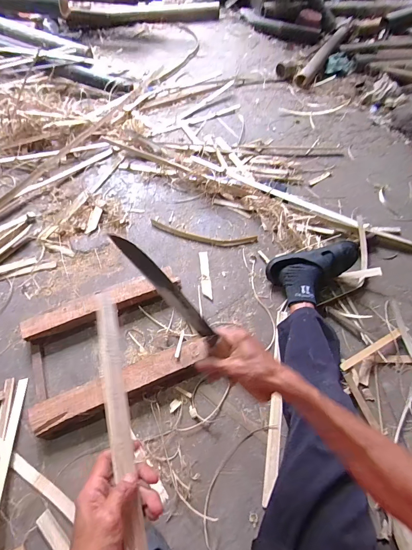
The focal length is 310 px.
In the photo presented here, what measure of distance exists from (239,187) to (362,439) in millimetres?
857

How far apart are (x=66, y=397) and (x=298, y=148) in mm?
1227

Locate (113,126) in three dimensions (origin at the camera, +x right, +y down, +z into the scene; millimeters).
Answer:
(-379, -605, 1259)

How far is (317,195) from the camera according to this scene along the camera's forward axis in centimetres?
107.4

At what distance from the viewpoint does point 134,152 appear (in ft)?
3.911

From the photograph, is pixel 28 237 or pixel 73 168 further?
pixel 73 168

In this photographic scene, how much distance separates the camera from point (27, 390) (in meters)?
0.690

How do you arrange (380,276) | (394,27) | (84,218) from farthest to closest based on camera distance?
1. (394,27)
2. (84,218)
3. (380,276)

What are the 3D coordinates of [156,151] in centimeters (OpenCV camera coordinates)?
(-19.0, -47.3, 118.5)

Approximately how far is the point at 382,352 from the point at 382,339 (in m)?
0.033

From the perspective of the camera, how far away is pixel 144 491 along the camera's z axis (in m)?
0.332

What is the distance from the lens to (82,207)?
1038mm

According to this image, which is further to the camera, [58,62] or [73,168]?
[58,62]

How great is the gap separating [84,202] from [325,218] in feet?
2.650

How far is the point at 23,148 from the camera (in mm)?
1184

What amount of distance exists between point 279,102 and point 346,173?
534 mm

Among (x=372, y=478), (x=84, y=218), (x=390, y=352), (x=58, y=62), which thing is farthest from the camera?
(x=58, y=62)

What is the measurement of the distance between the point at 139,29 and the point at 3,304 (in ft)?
6.824

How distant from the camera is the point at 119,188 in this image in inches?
43.45

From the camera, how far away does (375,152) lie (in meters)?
1.300

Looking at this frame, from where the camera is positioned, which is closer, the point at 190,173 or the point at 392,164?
the point at 190,173

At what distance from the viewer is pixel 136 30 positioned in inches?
78.98

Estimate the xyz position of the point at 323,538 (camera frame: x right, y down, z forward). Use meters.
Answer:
(0.157, 0.350, 0.411)
